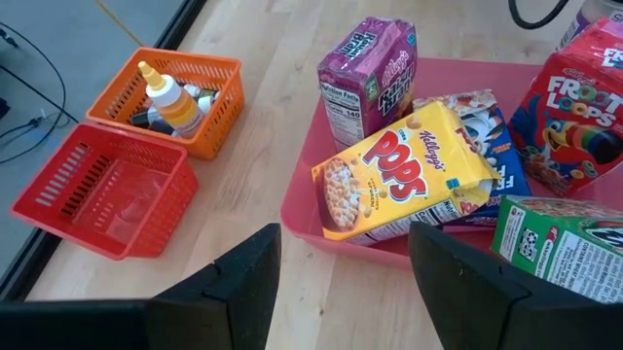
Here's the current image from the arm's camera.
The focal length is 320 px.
Question: How far is the point at (309,269) beyond the point at (440,201) as seen from the camera? [centimeters] Reply in plain English.
Answer: The point at (309,269) sits deeper in the scene than the point at (440,201), by 7.2 centimeters.

Question: Camera distance of the yellow box at (399,175)? [centimeters] Reply in plain English.
Answer: From the viewpoint of this photo, the yellow box at (399,175) is 22.7 centimeters away.

Question: the camera and the point at (428,168) more than 50 centimeters apart? (Y/N)
Answer: N

Question: Do you think the point at (442,17) or the point at (293,212) is closer to the camera? Reply in plain English.
Answer: Of the point at (442,17) and the point at (293,212), the shallower in depth is the point at (293,212).

